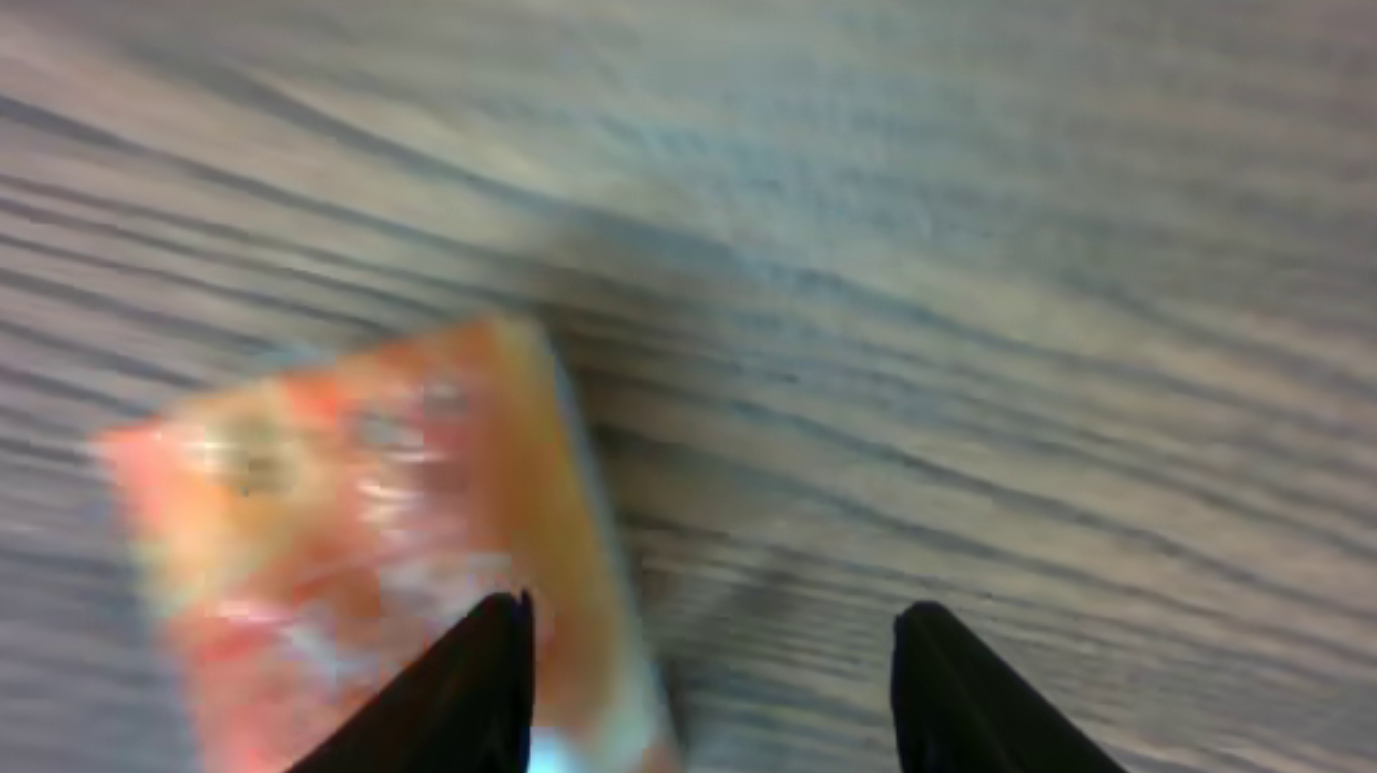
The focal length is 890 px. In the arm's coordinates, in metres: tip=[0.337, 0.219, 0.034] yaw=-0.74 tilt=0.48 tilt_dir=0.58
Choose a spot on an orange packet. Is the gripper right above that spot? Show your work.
Orange packet: at (348, 512)
Going straight down, the gripper lands at: (690, 560)
Offset right in the image ≈ -0.043 m
Offset up in the image ≈ 0.013 m
Image right, in the arm's axes = (cos(yaw), sin(yaw)) = (cos(-0.74), sin(-0.74)) = (0.738, -0.674)
Image up, in the arm's axes = (-sin(yaw), cos(yaw)) = (0.674, 0.738)
Move = offset right × image right + offset up × image up = -0.043 × (0.738, -0.674) + 0.013 × (0.674, 0.738) = (-0.023, 0.039) m
New position = tip + move = (0.337, 0.219) + (-0.023, 0.039) = (0.314, 0.258) m
Length of the move = √((-0.023)² + 0.039²) = 0.045 m
Lined up (within 0.02 m)? 0.045 ≥ 0.02, so no
